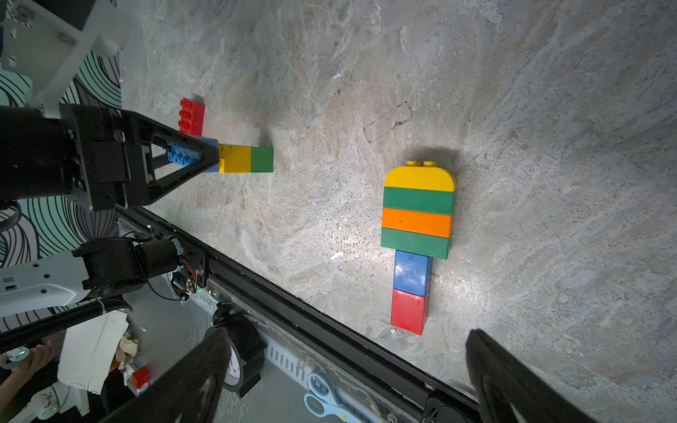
Question: How much does the wrist need to advance for the fingertips to be even with the red lego brick at pixel (x=407, y=314), in mm? Reply in plain English.
Answer: The approach depth from the fingertips to the red lego brick at pixel (x=407, y=314) is about 108 millimetres.

Question: Suppose you drive the end effector forward by 300 millimetres. Would you still come up short of the green brick at pixel (x=414, y=243)?
Answer: No.

Question: What lateral offset do the fingertips have to make up to be aligned with the red lego brick at pixel (x=407, y=314), in mm? Reply in plain English.
Answer: For the fingers to line up with the red lego brick at pixel (x=407, y=314), the hand should shift 62 millimetres to the right.

Question: Looking at the gripper, is the green brick at pixel (x=414, y=243) off to its left or its right? Reply in plain English.
Answer: From the hand's current position, the green brick at pixel (x=414, y=243) is to the right.

